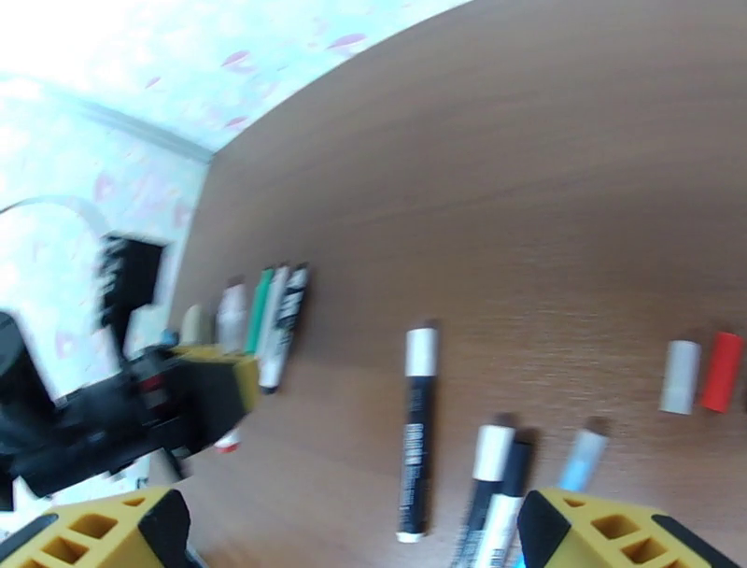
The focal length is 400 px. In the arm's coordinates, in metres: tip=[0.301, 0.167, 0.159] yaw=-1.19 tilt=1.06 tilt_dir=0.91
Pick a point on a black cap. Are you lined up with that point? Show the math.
Black cap: at (519, 454)
Going straight down, the gripper lands at: (544, 470)
Offset right in the picture ≈ -0.011 m
Offset up in the picture ≈ 0.012 m
Picture right, in the arm's axes = (cos(yaw), sin(yaw)) = (cos(-1.19), sin(-1.19)) = (0.372, -0.928)
Picture up, in the arm's axes = (-sin(yaw), cos(yaw)) = (0.928, 0.372)
Move = offset right · picture right + offset up · picture up = -0.011 · (0.372, -0.928) + 0.012 · (0.928, 0.372) = (0.007, 0.015) m
Target = tip + move = (0.301, 0.167) + (0.007, 0.015) = (0.308, 0.182) m
Distance to move = √(0.007² + 0.015²) = 0.017 m
Lined up (within 0.02 m)? 0.017 < 0.02, so yes
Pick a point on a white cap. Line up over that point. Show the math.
White cap: at (683, 356)
Going straight down, the gripper lands at: (544, 470)
Offset right in the picture ≈ 0.090 m
Offset up in the picture ≈ 0.045 m
Picture right, in the arm's axes = (cos(yaw), sin(yaw)) = (cos(-1.19), sin(-1.19)) = (0.372, -0.928)
Picture up, in the arm's axes = (-sin(yaw), cos(yaw)) = (0.928, 0.372)
Move = offset right · picture right + offset up · picture up = 0.090 · (0.372, -0.928) + 0.045 · (0.928, 0.372) = (0.075, -0.067) m
Target = tip + move = (0.301, 0.167) + (0.075, -0.067) = (0.376, 0.100) m
Distance to move = √(0.075² + (-0.067)²) = 0.101 m
Lined up before the move (within 0.02 m)? 0.101 ≥ 0.02, so no
